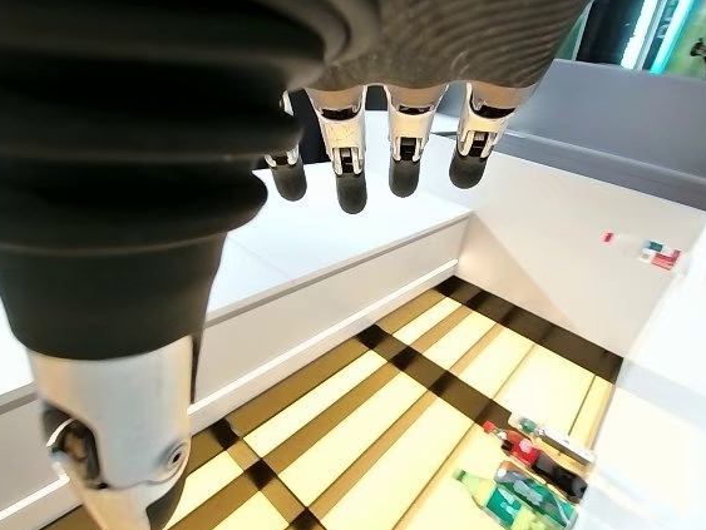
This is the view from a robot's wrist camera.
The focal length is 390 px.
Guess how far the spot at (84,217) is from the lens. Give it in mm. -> about 51 mm
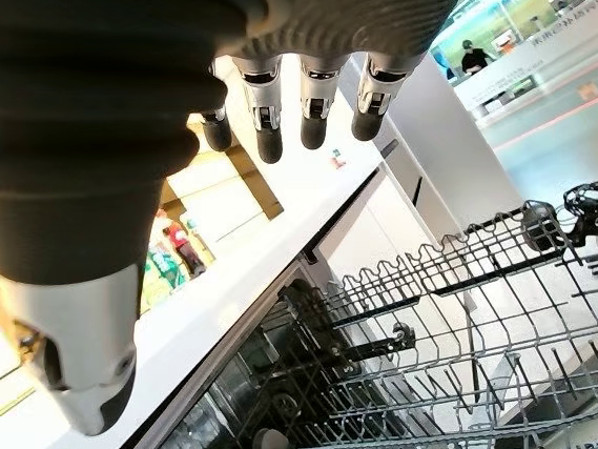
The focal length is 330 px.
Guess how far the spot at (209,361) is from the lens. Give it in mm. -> about 386 mm
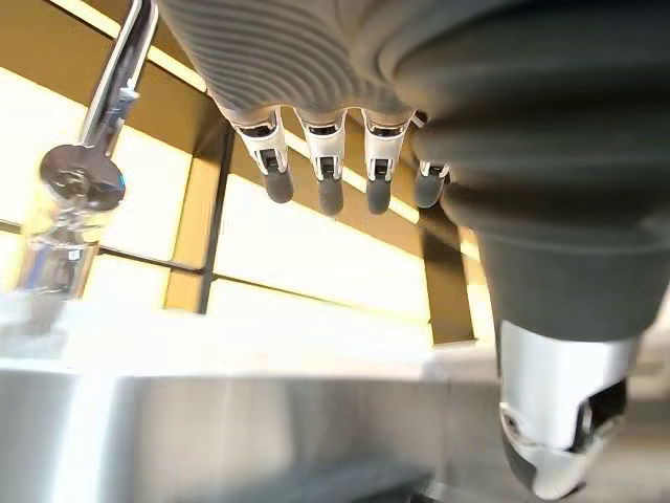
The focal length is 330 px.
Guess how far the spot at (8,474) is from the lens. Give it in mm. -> about 192 mm
